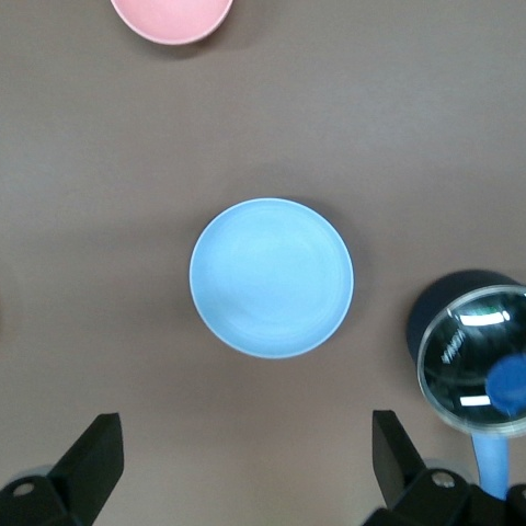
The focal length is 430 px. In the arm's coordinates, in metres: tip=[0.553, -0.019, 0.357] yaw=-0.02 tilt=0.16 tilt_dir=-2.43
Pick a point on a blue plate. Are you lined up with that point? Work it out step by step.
Blue plate: pixel (271, 269)
Spot straight below the gripper: (300, 247)
Error right in the picture ~ -0.035 m
Error up in the picture ~ -0.027 m
Picture right, in the arm's axes = (cos(yaw), sin(yaw)) = (cos(-0.02), sin(-0.02)) = (1.000, -0.020)
Picture up, in the arm's axes = (-sin(yaw), cos(yaw)) = (0.020, 1.000)
Move = error right * picture right + error up * picture up = -0.035 * (1.000, -0.020) + (-0.027) * (0.020, 1.000) = (-0.036, -0.026) m
Target = tip + move = (0.553, -0.019) + (-0.036, -0.026) = (0.517, -0.045) m
Length of the move = sqrt((-0.036)**2 + (-0.026)**2) = 0.044 m
Lined up (within 0.02 m)? 0.044 >= 0.02, so no
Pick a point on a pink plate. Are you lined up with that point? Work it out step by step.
Pink plate: pixel (171, 22)
Spot straight below the gripper: (300, 247)
Error right in the picture ~ -0.134 m
Error up in the picture ~ 0.246 m
Picture right, in the arm's axes = (cos(yaw), sin(yaw)) = (cos(-0.02), sin(-0.02)) = (1.000, -0.020)
Picture up, in the arm's axes = (-sin(yaw), cos(yaw)) = (0.020, 1.000)
Move = error right * picture right + error up * picture up = -0.134 * (1.000, -0.020) + 0.246 * (0.020, 1.000) = (-0.129, 0.249) m
Target = tip + move = (0.553, -0.019) + (-0.129, 0.249) = (0.424, 0.230) m
Length of the move = sqrt((-0.129)**2 + 0.249**2) = 0.280 m
Lined up (within 0.02 m)? 0.280 >= 0.02, so no
